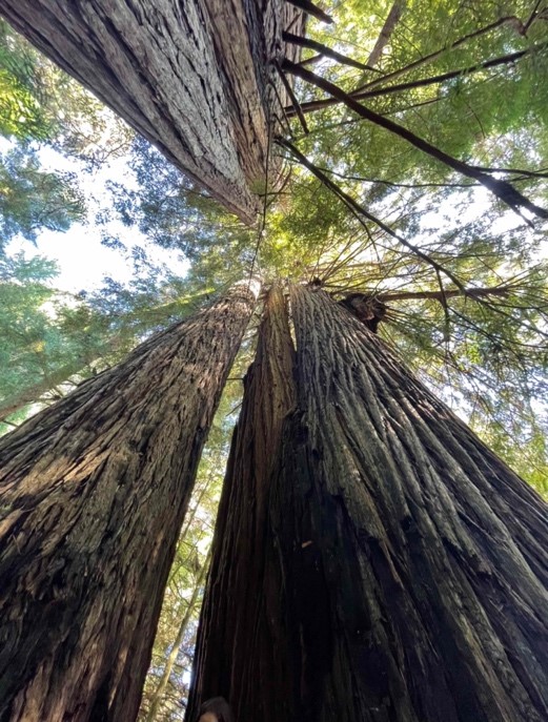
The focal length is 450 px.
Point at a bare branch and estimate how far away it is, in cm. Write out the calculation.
Pixel: (324, 50)
Opposite edges: (283, 34), (373, 69)
Apparent size = √((373 - 283)² + (69 - 34)²) = 97 px
Real size ≈ 87.0 cm
Distance = focal length × real size / apparent size = 450 × 87.0 / 97 = 403.6 cm
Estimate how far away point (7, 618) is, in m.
1.938
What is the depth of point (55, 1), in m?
2.579
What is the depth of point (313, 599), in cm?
223.4
